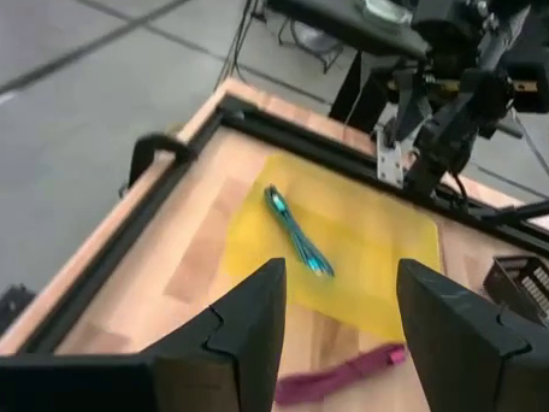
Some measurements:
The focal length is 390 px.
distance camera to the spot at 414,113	408 mm
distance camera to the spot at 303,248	515 mm
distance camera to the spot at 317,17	981 mm
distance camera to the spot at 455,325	69 mm
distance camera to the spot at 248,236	519 mm
